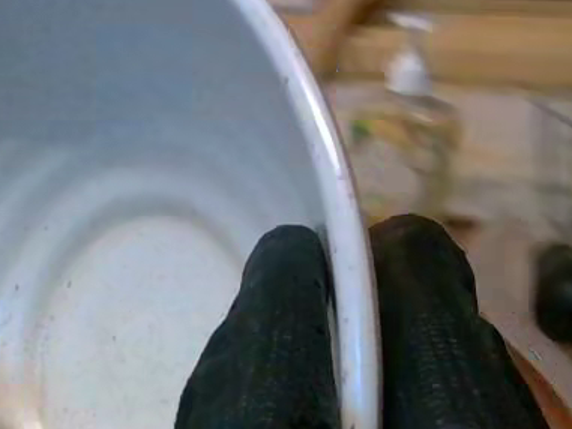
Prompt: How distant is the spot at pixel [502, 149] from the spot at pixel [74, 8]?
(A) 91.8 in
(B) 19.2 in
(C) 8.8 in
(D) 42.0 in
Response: B

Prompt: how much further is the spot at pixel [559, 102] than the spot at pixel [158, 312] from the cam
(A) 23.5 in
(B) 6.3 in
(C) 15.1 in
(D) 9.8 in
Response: C

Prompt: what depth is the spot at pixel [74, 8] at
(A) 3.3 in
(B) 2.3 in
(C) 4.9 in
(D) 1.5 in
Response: C

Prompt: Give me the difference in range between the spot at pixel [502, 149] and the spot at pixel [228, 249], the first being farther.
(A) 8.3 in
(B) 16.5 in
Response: B

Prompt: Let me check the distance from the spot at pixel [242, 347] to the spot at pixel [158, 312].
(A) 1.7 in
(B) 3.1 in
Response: B

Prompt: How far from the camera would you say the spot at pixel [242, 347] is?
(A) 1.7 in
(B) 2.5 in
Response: B

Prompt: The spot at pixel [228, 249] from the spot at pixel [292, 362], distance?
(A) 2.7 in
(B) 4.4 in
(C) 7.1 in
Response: A

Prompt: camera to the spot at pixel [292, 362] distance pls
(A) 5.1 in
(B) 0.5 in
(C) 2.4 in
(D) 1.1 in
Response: C

